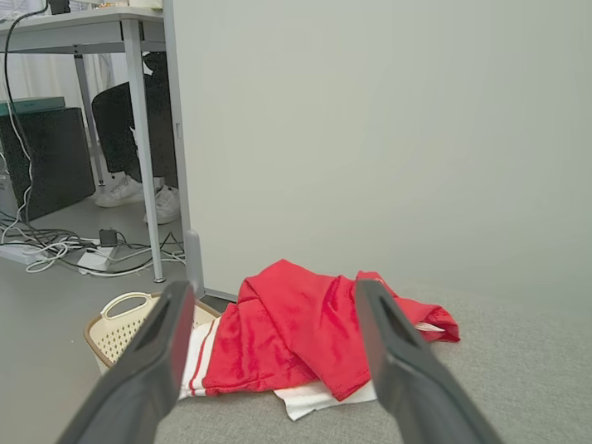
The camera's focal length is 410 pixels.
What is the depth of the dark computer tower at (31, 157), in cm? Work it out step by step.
Physical size ≈ 41.6 cm
Edge pixels: (23, 114), (43, 214)
Size in the image = √((43 − 23)² + (214 − 114)²) = 102 px
Depth = focal length × physical size / size in the image = 410 × 41.6 / 102 = 167.2 cm
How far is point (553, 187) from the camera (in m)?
0.704
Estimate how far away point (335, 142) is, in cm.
83.3
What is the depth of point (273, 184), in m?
0.928
